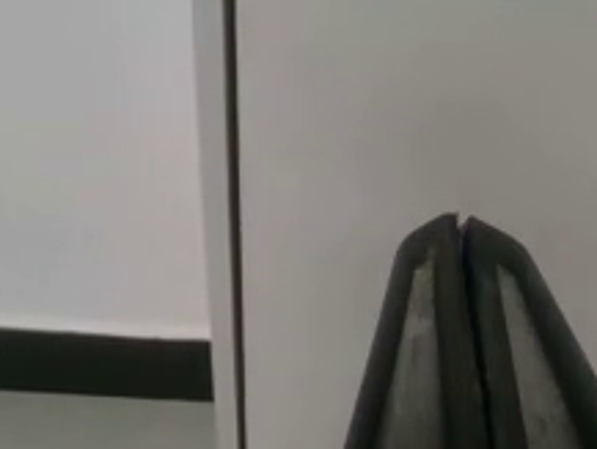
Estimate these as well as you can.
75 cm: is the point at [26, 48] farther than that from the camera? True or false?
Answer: false
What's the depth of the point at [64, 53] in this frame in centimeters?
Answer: 59.9
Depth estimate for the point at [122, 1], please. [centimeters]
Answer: 57.4
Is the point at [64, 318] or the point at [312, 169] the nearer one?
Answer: point at [312, 169]
